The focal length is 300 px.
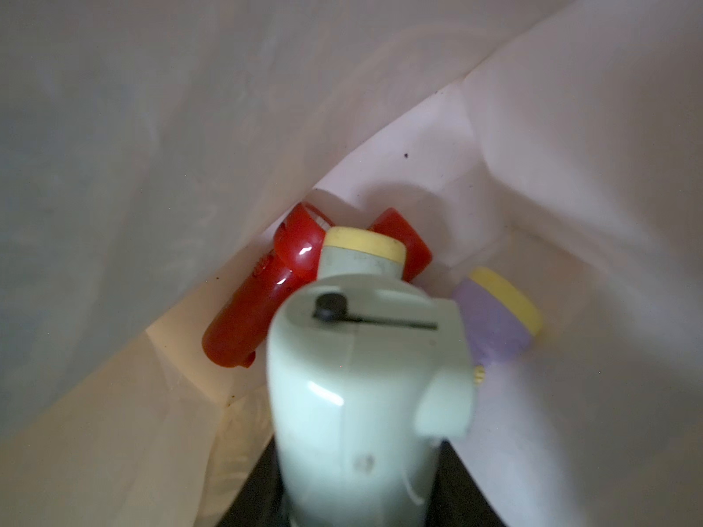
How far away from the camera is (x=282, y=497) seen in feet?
0.250

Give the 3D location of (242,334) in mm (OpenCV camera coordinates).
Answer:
(-76, 47, 206)

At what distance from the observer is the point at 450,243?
21.5cm

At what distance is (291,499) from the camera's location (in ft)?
0.219

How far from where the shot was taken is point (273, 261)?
19.8 cm

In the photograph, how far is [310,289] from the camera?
71 millimetres

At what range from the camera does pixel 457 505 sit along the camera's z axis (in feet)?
0.208

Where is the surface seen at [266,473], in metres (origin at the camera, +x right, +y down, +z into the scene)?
(-0.021, 0.048, 0.072)

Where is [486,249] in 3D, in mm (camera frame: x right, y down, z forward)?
(94, -9, 210)

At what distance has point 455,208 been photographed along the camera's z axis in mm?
214

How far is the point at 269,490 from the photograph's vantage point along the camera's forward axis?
6.8cm

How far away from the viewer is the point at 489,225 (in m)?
0.210
